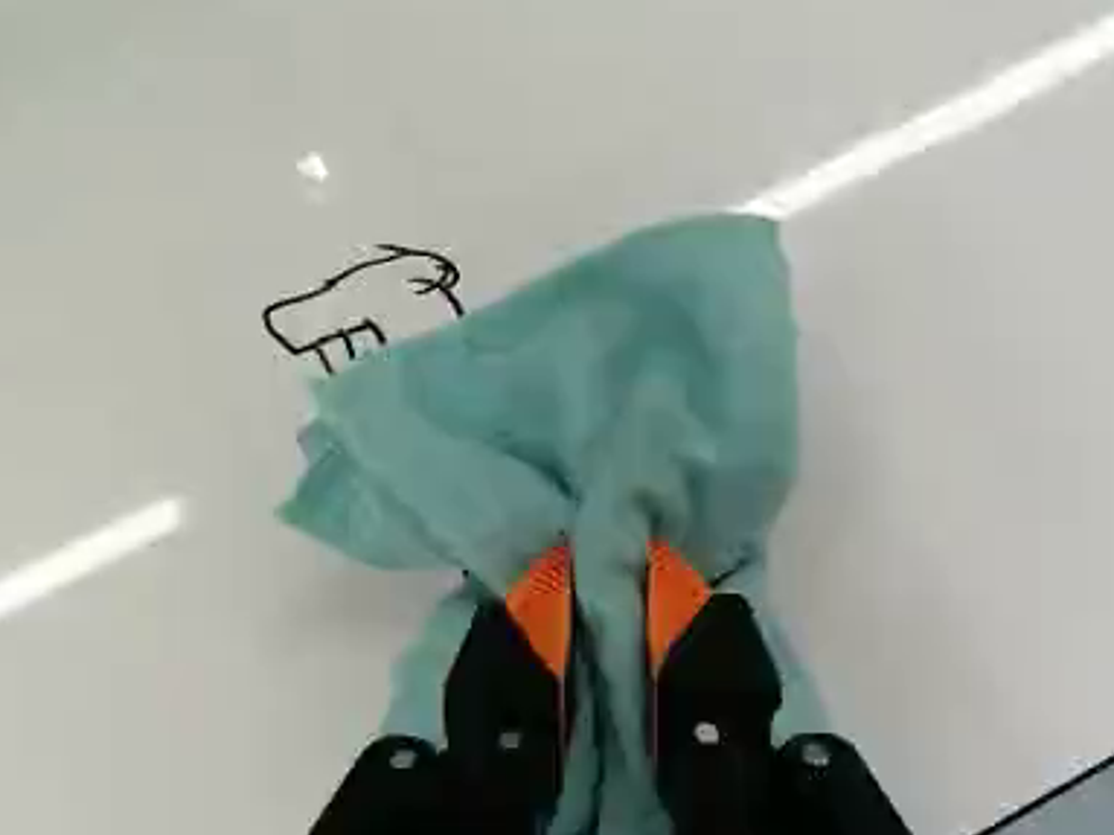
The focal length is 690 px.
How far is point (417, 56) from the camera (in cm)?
28.0
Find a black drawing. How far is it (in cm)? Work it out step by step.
Position in the image: (397, 292)
Edges: (279, 342), (454, 264)
Size in pixels = √((454 − 279)² + (342 − 264)²) = 192 px
Physical size ≈ 7.2 cm
Depth = focal length × physical size ÷ size in pixels = 690 × 7.2 ÷ 192 = 25.9 cm
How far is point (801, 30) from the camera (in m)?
0.27
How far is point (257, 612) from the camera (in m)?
0.24
